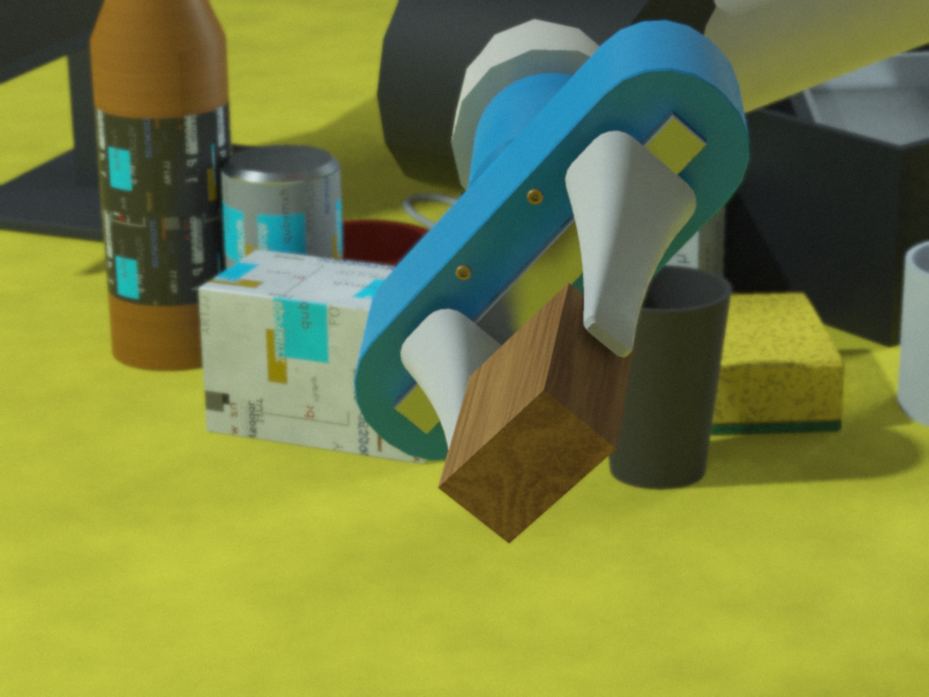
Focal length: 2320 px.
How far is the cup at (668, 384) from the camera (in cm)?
119.1
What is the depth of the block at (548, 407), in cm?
65.2
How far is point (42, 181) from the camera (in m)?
1.652
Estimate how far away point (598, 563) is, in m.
1.095
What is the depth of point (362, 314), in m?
1.187
